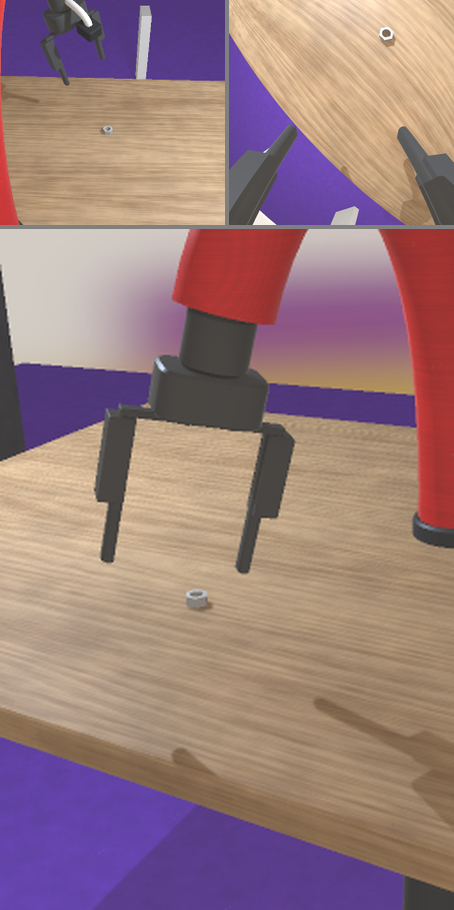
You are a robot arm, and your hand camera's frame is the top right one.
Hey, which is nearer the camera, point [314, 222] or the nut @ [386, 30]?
the nut @ [386, 30]

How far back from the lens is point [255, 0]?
around 214 millimeters

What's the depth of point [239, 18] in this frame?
around 240 millimeters

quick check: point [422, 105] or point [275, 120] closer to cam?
point [422, 105]

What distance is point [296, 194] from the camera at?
around 1847 millimeters

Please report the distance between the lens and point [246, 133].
around 1792 millimeters

